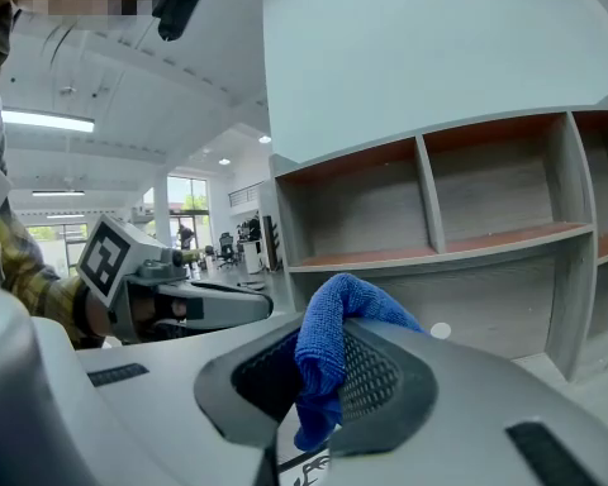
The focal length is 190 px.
Find the cloth and give the pixel. Answer "not visible" if you can't see it.
=> (327, 357)
